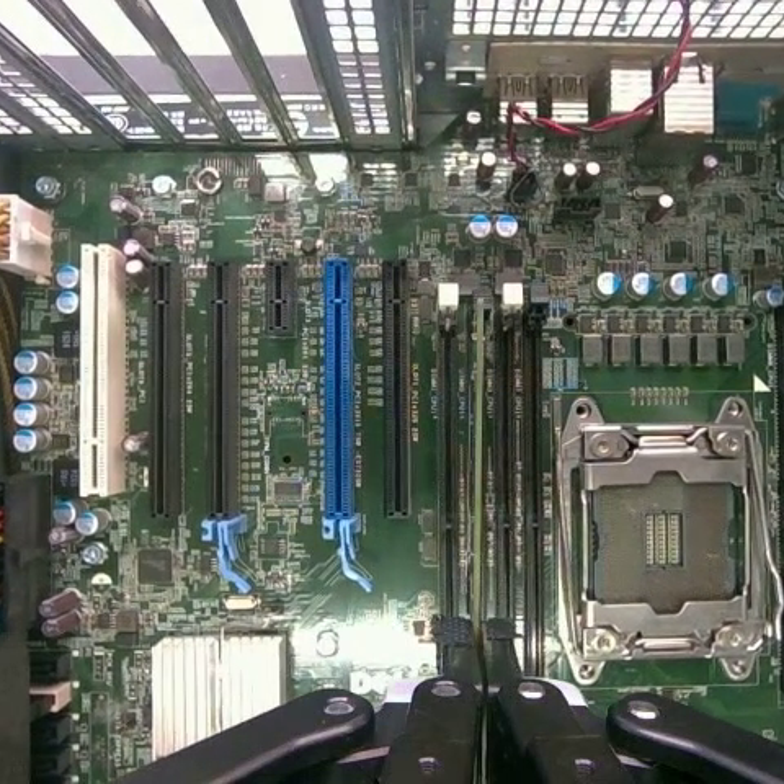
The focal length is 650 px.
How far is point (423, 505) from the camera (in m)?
0.233
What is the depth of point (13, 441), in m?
0.226
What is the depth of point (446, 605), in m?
0.231
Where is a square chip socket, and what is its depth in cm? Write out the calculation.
Position in the image: (667, 567)
Endpoints: (665, 424), (672, 658)
Size in the image = sqrt((672 - 665)**2 + (658 - 424)**2) = 234 px
True size ~ 8.4 cm
Distance = focal length * true size / size in the image = 650 * 8.4 / 234 = 23.3 cm
